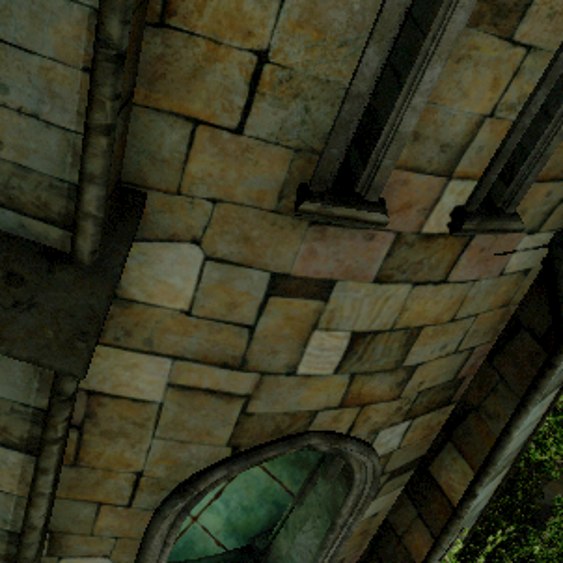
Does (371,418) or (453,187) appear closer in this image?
(453,187)

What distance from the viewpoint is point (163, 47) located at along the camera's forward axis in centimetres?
268

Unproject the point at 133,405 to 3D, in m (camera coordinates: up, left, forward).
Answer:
(-0.79, 0.97, 4.48)

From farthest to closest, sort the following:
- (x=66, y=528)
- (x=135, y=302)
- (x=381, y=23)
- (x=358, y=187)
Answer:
(x=66, y=528) → (x=135, y=302) → (x=358, y=187) → (x=381, y=23)

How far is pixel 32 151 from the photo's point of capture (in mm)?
2835

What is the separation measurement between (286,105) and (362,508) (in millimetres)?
4476

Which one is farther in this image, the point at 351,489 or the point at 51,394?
the point at 351,489

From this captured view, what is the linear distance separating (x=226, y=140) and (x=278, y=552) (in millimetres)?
5909

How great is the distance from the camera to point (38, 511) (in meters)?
4.18

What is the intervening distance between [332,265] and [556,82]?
1697 mm

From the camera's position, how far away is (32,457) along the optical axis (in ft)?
12.9

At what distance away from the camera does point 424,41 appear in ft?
8.55

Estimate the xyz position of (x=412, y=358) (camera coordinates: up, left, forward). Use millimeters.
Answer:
(-558, -1027, 4608)

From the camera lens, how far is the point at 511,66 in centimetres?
275

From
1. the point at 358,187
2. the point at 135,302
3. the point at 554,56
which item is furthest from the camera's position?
the point at 135,302

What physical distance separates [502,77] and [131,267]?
7.68ft

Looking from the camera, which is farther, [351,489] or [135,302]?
[351,489]

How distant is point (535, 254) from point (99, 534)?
4.19 m

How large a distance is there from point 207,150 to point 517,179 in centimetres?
185

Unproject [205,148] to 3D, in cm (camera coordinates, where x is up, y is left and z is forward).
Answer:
(70, 37, 306)

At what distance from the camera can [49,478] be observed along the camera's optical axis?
157 inches

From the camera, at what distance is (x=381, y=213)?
323cm

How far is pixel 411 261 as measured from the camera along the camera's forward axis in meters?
3.78
